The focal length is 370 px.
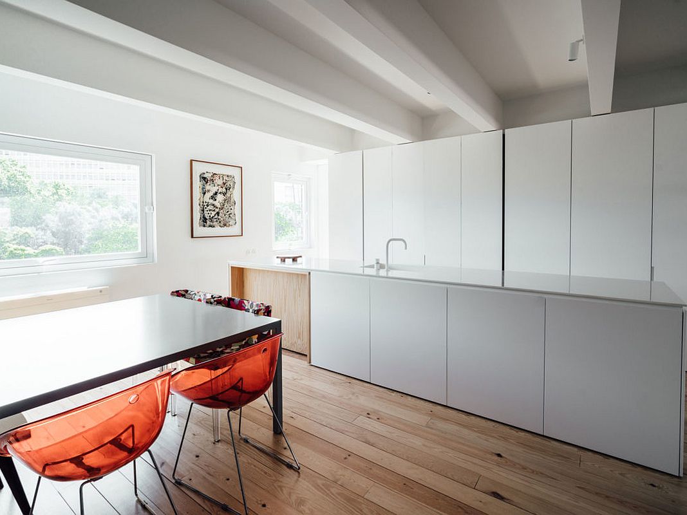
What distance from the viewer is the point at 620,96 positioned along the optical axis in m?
3.84

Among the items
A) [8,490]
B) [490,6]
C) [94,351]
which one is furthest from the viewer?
[490,6]

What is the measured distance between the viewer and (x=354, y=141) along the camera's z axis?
5.62 metres

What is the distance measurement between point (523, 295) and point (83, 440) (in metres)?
2.19

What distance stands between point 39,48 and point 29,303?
6.67 ft

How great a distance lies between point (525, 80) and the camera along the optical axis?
3880 millimetres

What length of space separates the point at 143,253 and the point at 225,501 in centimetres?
323

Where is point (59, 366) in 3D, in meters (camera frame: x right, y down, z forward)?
(-1.04, 0.40, 1.37)

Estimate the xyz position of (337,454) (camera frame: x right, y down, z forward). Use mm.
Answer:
(-36, 1087, 2064)

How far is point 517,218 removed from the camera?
12.7ft

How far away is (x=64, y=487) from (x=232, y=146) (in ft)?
13.6

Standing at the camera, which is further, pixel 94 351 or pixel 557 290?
pixel 557 290

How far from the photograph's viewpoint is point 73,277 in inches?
140

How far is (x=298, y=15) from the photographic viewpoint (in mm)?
2065

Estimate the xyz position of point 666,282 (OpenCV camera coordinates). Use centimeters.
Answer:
(279, 21, 322)

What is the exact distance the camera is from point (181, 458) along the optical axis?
2.04 m

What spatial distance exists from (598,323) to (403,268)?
153 cm

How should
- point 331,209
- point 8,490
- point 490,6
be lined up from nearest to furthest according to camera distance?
point 8,490 < point 490,6 < point 331,209

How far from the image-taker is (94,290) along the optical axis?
141 inches

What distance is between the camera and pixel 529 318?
87.1 inches

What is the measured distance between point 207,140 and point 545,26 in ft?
12.3

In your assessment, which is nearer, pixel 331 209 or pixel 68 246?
pixel 68 246

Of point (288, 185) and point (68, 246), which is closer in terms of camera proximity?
point (68, 246)
